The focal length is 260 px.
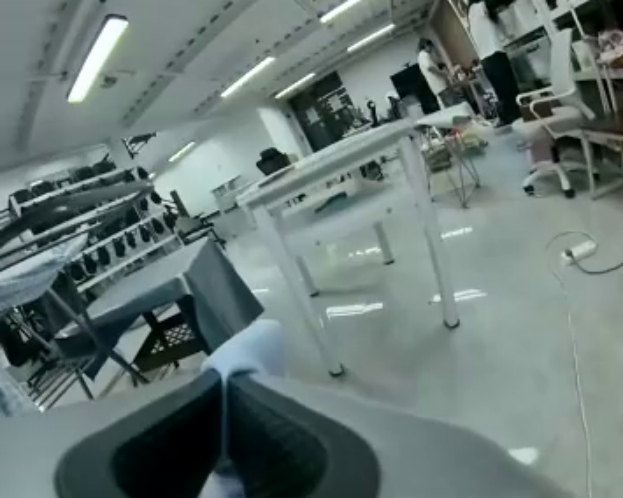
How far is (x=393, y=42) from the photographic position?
4562 mm

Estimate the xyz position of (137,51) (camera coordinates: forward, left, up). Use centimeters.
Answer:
(226.4, 194.1, 248.1)

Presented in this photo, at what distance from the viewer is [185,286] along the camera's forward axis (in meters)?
0.764

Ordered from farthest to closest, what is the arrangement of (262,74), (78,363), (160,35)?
(262,74) → (160,35) → (78,363)

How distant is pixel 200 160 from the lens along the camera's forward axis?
4.657 metres

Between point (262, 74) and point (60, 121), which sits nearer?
point (60, 121)

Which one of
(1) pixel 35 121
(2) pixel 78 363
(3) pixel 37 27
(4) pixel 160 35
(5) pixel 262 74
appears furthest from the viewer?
(5) pixel 262 74

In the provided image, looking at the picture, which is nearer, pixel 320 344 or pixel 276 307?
pixel 320 344

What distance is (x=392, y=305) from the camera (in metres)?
1.340

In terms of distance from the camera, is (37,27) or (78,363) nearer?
(78,363)

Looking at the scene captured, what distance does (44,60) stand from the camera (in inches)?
51.51

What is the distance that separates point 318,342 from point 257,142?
4.429 meters

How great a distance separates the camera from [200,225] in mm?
4000

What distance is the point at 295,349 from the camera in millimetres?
1296

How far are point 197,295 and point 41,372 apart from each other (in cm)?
279.2

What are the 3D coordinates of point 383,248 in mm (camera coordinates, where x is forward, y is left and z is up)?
(1664, -437, 4)

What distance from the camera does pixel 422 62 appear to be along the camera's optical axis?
11.156 feet

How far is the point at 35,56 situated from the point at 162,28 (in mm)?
1493

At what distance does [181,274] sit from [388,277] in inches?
46.52

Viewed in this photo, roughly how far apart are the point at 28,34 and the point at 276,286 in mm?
3097

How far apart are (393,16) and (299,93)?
238.1cm

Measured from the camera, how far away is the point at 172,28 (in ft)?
7.507

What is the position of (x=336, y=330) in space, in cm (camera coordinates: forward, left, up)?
(132.6, -13.1, -40.2)
